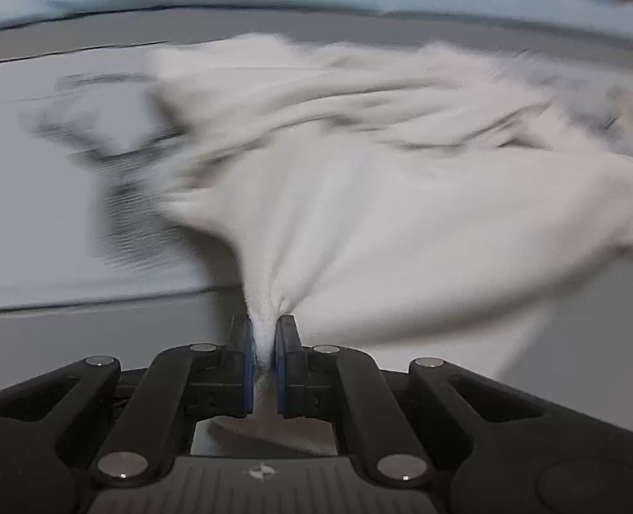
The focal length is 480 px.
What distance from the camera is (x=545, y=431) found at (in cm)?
7.0

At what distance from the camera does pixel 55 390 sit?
80 millimetres

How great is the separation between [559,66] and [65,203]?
0.739 metres

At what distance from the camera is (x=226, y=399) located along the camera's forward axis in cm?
10.0

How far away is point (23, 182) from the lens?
12.75 inches

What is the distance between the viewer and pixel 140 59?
1.472 ft

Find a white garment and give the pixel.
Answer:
(406, 220)

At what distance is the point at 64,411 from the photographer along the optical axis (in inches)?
2.81

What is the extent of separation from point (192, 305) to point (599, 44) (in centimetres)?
97.3

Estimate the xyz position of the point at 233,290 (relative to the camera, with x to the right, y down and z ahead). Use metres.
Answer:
(-0.054, 0.022, 0.312)

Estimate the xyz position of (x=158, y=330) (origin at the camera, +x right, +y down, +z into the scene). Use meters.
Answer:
(-0.097, 0.047, 0.283)

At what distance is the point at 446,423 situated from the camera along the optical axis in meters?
0.080

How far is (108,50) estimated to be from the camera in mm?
449

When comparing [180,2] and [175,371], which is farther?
[180,2]

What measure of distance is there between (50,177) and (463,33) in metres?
0.610

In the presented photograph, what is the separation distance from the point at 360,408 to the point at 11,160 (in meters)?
0.378

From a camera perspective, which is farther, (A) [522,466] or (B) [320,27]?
(B) [320,27]

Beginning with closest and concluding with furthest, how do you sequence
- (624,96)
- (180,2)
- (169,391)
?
(169,391) → (180,2) → (624,96)
